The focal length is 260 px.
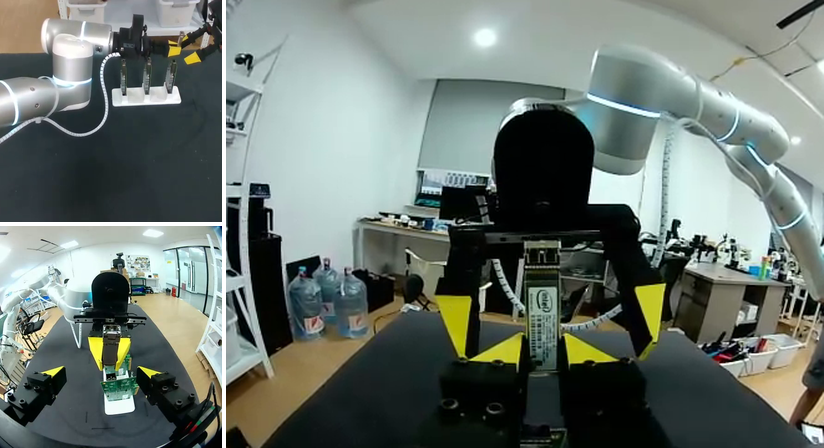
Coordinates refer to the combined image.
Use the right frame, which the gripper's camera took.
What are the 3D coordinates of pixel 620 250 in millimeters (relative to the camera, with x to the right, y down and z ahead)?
(63, 18, 166)

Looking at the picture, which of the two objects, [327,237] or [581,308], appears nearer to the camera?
[327,237]

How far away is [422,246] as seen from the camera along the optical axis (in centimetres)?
297.5

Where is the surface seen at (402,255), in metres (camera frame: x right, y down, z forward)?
(-1.555, 0.383, 3.043)

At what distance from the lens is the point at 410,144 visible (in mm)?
3007

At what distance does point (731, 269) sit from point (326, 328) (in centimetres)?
371.4

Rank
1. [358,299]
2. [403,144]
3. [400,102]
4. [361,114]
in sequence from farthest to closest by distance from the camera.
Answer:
[403,144] → [400,102] → [361,114] → [358,299]

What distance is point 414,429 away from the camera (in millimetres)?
214

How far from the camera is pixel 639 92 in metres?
0.25

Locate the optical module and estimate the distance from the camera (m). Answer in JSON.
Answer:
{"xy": [541, 306], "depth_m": 0.107}

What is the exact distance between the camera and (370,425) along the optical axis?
194 mm

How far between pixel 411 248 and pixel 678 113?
3185 millimetres

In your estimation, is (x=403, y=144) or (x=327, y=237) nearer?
(x=327, y=237)

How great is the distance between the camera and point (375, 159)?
8.079 feet

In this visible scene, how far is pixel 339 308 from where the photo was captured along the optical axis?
1429 millimetres

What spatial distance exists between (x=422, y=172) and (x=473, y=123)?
3.022 feet

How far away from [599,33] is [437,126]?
2241mm

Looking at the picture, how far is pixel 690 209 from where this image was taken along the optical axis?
270.2 cm
